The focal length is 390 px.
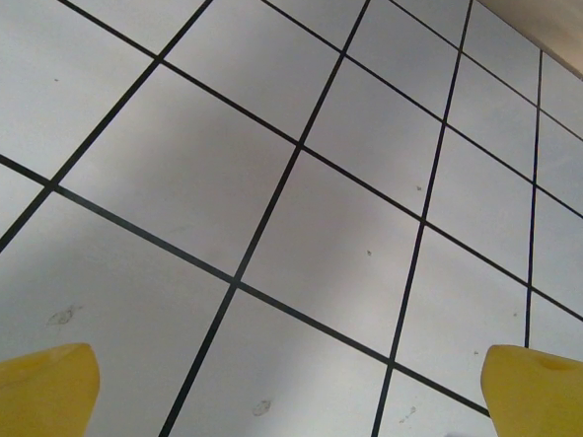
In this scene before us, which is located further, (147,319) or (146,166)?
(146,166)

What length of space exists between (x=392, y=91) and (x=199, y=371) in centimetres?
24.5

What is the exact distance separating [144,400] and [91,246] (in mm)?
73

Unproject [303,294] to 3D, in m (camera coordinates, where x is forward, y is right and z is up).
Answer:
(0.213, 0.006, -0.041)

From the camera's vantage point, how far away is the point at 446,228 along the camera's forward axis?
27.6cm

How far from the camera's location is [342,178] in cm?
25.4

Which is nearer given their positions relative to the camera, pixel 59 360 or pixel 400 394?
pixel 59 360

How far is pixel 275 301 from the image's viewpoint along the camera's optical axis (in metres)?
0.205

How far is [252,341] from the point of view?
7.57 inches

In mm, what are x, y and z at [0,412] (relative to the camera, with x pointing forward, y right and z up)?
(63, -48, -32)

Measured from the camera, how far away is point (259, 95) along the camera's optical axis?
252 mm

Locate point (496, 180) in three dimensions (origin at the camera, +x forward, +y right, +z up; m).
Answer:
(0.319, 0.167, 0.031)

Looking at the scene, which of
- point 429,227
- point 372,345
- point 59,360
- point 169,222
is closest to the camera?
point 59,360

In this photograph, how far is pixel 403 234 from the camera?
0.258 metres

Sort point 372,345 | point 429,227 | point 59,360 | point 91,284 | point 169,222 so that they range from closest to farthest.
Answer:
1. point 59,360
2. point 91,284
3. point 169,222
4. point 372,345
5. point 429,227

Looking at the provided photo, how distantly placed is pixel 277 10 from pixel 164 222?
0.625 ft

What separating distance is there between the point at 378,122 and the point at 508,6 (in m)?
0.291

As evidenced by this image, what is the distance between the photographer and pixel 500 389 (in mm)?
88

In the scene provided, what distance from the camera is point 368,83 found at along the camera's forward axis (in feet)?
0.980

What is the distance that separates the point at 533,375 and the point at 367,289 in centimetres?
15.4

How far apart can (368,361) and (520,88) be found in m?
0.327

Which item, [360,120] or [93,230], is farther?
[360,120]

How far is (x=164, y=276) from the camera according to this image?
0.187 metres
